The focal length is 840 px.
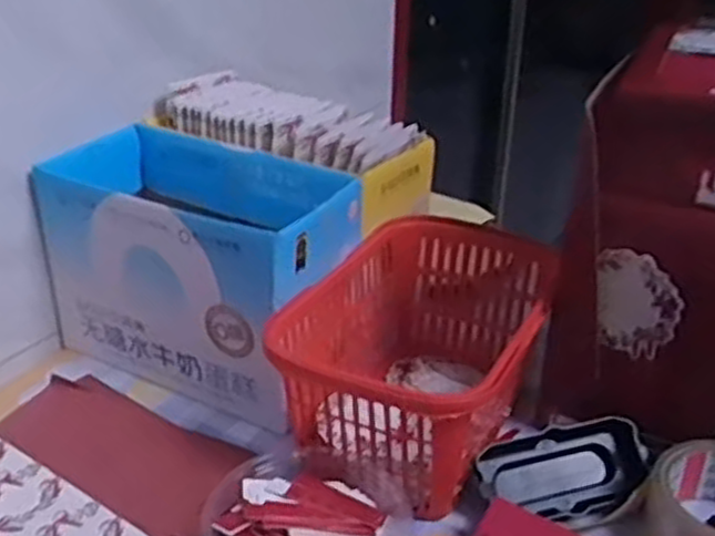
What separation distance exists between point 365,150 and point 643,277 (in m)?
0.221

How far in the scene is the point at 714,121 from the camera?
47.3 cm

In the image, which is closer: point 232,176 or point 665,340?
point 665,340

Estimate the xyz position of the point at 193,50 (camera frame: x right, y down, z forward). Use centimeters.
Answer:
(-14.8, -19.7, 75.9)

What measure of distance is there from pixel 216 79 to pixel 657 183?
0.403m

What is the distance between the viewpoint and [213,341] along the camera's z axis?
23.34 inches

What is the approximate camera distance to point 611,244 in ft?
1.710

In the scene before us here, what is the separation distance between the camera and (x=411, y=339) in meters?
0.684

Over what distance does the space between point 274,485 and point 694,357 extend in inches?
10.65

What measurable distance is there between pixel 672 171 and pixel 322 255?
0.753 ft

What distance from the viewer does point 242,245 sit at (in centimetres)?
53.6

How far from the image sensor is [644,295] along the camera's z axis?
1.705 feet

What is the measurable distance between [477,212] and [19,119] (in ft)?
2.126

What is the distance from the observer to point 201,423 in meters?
0.603

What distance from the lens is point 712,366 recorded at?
1.704 feet

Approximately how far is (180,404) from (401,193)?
237mm

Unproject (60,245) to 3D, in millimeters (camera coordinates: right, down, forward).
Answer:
(-225, -17, 636)

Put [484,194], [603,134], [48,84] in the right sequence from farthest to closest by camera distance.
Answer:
[484,194] > [48,84] > [603,134]

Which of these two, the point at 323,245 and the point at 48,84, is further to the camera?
the point at 48,84

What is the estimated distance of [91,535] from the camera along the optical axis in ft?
1.489

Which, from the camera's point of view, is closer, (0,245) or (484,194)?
(0,245)

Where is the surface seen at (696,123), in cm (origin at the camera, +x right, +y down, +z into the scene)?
(19.4, -8.3, 47.9)

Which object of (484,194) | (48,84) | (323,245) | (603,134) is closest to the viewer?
(603,134)
